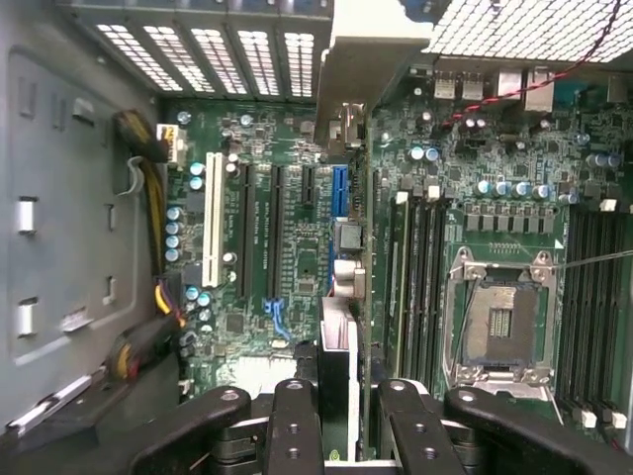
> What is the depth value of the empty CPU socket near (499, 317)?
The camera is separated from the empty CPU socket near (499, 317) by 26.7 centimeters.
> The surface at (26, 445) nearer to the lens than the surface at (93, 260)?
Yep
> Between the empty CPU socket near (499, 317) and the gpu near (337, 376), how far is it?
Measured in 3D, the distance from the gpu near (337, 376) to the empty CPU socket near (499, 317) is 19.2 centimeters.
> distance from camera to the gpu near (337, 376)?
The range from the camera to the gpu near (337, 376) is 11.7 centimeters.
